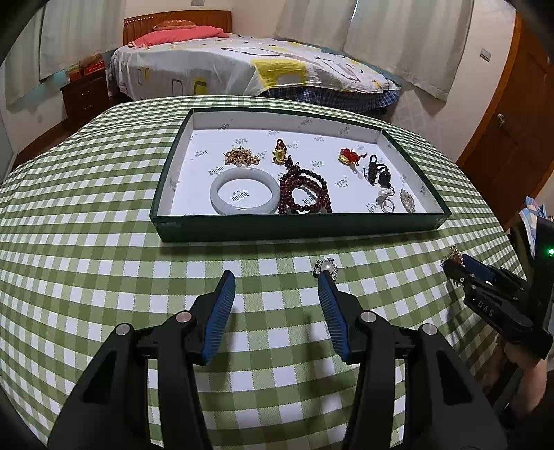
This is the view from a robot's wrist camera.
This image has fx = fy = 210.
Depth comparison between the bed at <242, 66> and the dark green tray at <301, 227>: which is farther? Answer: The bed.
What's the camera-distance offset of the brooch at <453, 255> beyond point <109, 282>? Answer: 5.9 centimetres.
How far back from the lens is point <169, 206>? Answer: 18.2 centimetres.
